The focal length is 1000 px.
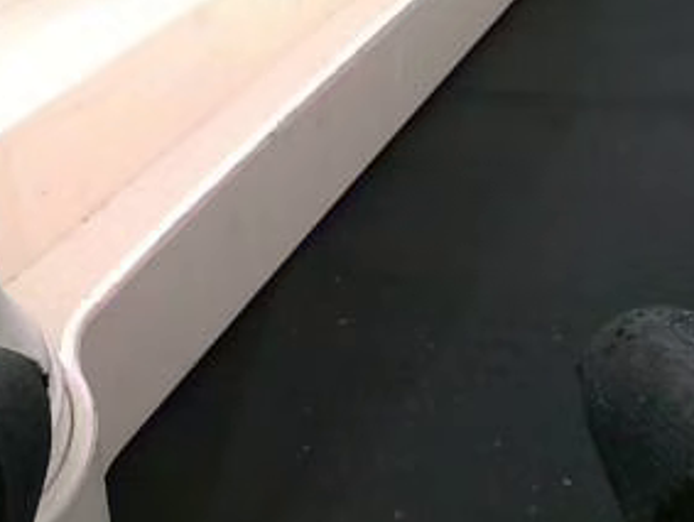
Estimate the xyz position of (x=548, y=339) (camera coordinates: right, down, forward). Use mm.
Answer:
(46, 18, 235)

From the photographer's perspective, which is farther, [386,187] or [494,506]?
[386,187]

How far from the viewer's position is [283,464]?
20.0 cm

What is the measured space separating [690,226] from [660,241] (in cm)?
1.2

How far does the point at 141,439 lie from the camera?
20.1 cm

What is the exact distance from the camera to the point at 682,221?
278 millimetres

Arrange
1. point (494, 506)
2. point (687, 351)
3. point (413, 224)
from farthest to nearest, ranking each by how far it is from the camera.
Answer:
1. point (413, 224)
2. point (494, 506)
3. point (687, 351)

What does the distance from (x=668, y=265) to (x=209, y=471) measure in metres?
0.13

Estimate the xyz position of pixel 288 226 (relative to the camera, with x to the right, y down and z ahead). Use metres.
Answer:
(-0.014, -0.008, 0.229)

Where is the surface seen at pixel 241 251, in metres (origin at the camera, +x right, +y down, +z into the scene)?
(-0.023, -0.002, 0.215)

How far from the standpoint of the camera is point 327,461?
0.20m

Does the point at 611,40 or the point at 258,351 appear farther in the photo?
the point at 611,40

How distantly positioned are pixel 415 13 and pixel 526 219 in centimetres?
6.6

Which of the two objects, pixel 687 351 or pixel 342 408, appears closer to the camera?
pixel 687 351

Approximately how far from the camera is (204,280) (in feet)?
0.67

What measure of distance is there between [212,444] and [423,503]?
0.144 feet

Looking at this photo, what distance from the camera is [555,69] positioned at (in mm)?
349

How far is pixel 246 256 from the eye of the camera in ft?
0.71

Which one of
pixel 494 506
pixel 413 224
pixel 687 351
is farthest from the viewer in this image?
pixel 413 224

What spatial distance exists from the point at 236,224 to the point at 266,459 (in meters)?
0.05

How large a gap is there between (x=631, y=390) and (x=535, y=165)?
8.37 inches

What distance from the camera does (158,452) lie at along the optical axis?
0.654 ft

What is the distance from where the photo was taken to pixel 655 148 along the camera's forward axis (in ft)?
1.02
